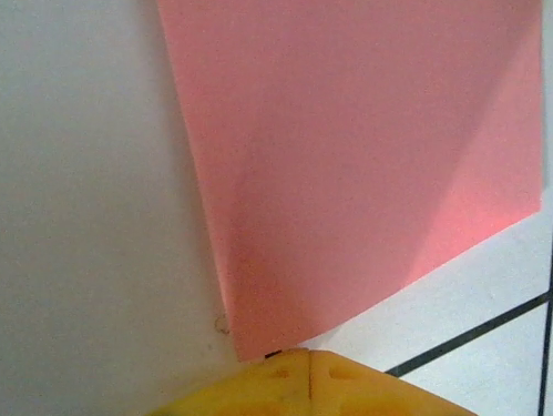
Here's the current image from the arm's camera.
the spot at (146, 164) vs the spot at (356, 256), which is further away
the spot at (356, 256)
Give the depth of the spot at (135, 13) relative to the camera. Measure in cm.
6.8 centimetres
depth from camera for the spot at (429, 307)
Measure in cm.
11.2 centimetres
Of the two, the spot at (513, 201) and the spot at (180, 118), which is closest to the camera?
the spot at (180, 118)
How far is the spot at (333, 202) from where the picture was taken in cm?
9.1 centimetres
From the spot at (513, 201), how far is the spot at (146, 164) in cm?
10.0 centimetres
